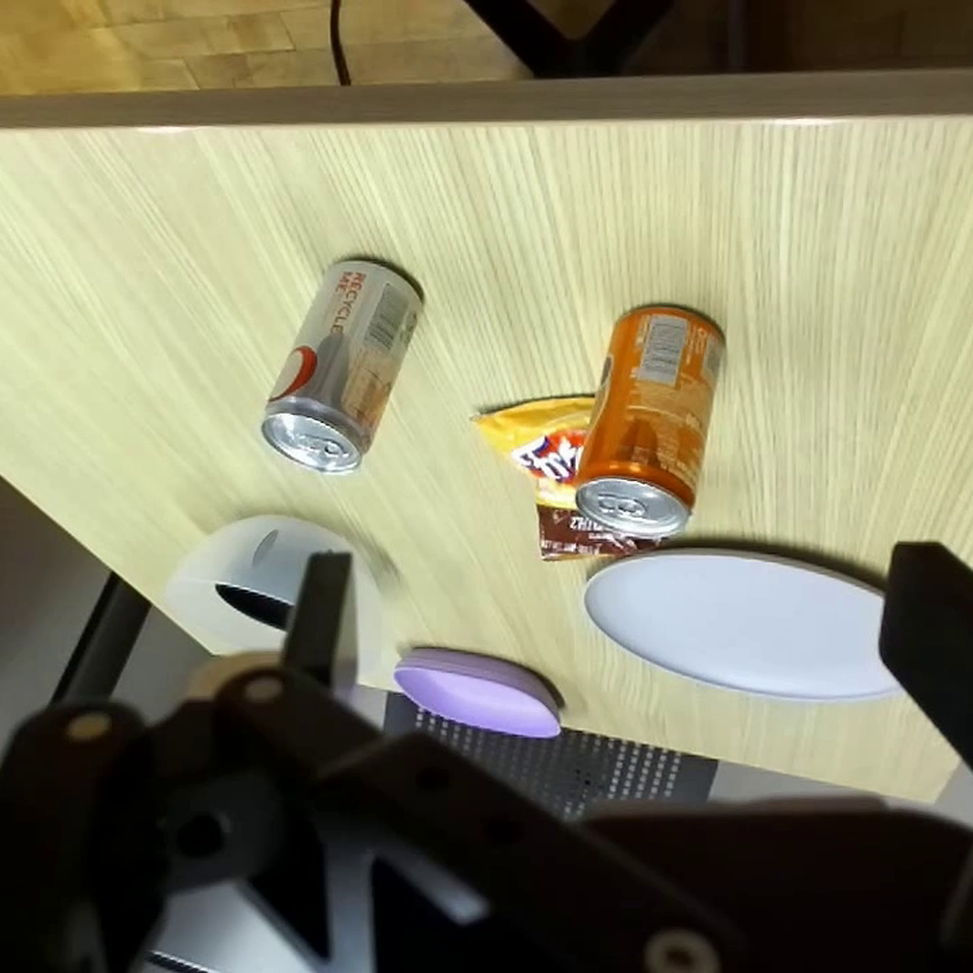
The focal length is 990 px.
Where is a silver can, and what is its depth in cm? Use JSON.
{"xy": [356, 333], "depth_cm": 47.7}
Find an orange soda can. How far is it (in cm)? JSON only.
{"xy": [638, 470], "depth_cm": 43.5}
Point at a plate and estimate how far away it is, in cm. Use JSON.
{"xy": [758, 623], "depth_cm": 73.8}
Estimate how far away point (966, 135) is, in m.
0.35
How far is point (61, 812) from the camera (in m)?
0.10
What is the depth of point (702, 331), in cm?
46.3
